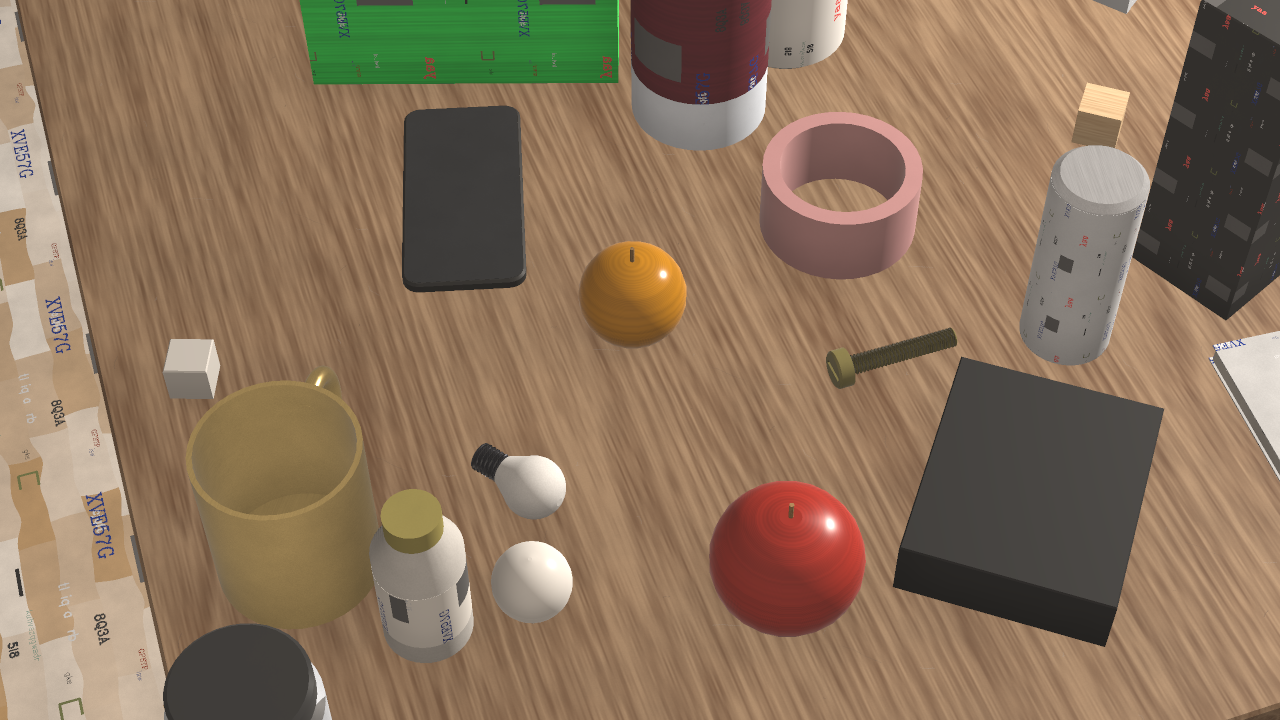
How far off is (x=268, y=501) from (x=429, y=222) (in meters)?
0.222

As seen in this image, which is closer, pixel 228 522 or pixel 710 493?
pixel 228 522

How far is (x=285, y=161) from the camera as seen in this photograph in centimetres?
129.5

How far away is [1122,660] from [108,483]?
1124mm

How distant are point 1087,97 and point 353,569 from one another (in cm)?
56.6

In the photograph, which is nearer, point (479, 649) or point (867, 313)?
point (479, 649)

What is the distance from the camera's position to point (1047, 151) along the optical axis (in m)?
1.298

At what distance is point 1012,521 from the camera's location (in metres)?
1.066

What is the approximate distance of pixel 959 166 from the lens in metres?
1.290

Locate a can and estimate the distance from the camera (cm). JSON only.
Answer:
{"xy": [1083, 253], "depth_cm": 110.6}

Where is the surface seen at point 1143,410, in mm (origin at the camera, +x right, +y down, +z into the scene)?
(277, 28, 1113)

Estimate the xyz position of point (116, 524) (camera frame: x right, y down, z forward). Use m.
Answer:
(-0.482, 0.151, 1.862)

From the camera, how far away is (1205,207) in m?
1.165

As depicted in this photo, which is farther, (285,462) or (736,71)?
(736,71)

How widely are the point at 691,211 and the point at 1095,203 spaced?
280 millimetres

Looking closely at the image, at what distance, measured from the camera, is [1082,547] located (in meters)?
1.055

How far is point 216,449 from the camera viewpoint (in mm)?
1055

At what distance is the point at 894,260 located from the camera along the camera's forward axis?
4.046ft
